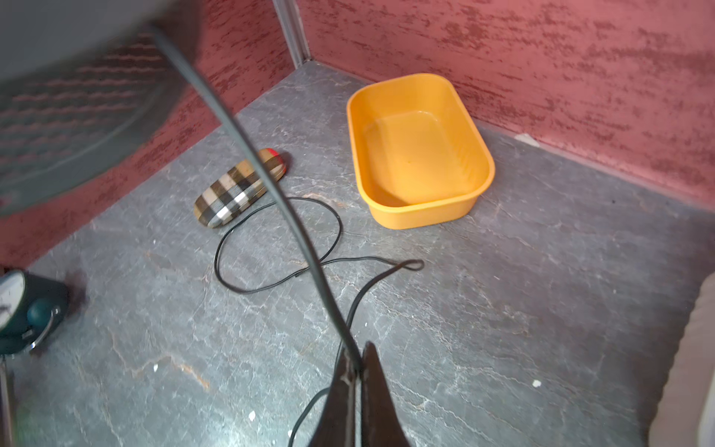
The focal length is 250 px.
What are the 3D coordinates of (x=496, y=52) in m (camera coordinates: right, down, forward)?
(0.207, -0.221, 0.361)

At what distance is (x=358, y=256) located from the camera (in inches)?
13.27

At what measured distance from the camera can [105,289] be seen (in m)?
0.378

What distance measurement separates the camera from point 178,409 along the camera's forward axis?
279mm

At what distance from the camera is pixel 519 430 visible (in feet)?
0.735

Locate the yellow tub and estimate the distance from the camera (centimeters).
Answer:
(483, 181), 30.5 centimeters

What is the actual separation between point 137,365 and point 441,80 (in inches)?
21.93

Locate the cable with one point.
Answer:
(299, 234)

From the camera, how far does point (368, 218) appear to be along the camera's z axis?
14.36 inches

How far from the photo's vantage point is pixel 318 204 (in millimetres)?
394

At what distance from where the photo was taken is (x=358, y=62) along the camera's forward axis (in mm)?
570

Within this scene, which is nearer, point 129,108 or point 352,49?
point 129,108

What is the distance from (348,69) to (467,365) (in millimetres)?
603

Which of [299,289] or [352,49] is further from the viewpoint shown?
[352,49]

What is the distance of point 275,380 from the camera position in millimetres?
278

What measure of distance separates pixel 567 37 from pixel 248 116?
548mm

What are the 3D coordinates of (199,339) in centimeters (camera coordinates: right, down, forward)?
(-19.4, 14.4, 31.7)

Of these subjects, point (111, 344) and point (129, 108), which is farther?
point (111, 344)

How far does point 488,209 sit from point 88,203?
28.73 inches
